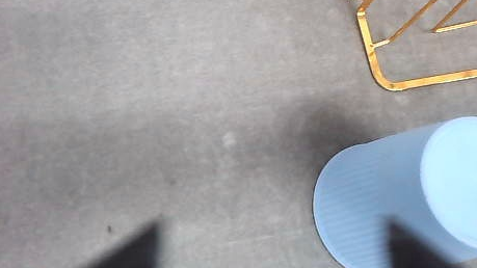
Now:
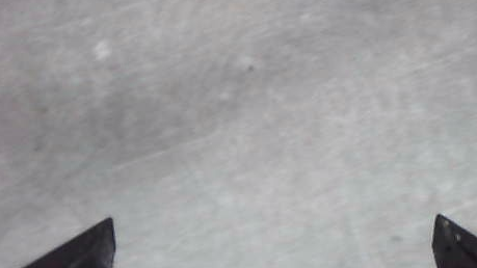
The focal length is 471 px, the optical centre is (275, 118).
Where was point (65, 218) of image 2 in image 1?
out of view
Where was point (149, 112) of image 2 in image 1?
[260, 199]
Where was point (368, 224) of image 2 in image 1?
out of view
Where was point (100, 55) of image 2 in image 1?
[226, 143]
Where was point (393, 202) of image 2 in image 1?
out of view
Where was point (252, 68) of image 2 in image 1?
hidden
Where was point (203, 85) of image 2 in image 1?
[307, 183]
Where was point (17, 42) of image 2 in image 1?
[160, 120]
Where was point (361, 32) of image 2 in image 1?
hidden
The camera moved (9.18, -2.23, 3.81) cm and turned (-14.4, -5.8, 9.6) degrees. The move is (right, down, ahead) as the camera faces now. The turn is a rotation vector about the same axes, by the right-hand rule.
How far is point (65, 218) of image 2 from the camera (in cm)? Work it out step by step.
In image 1: out of view, so can't triangulate
Estimated depth: about 24.9 cm
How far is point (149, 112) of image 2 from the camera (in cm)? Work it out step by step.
In image 1: (260, 199)
Lens distortion: small
With the camera's turn undone = (260, 199) rotated by (14.4, 5.8, -9.6) degrees = (311, 78)
Shift in x = 311 - 149 = 162 px
Pixels from centre = 311 - 275 = 36 px
Depth = (focal length * move right - pixels from centre * move ahead) / shift = (471 * 9.18 - 36 * 3.81) / 162 = (4323.78 - 137.16) / 162 = 4186.62 / 162 = 25.8 cm
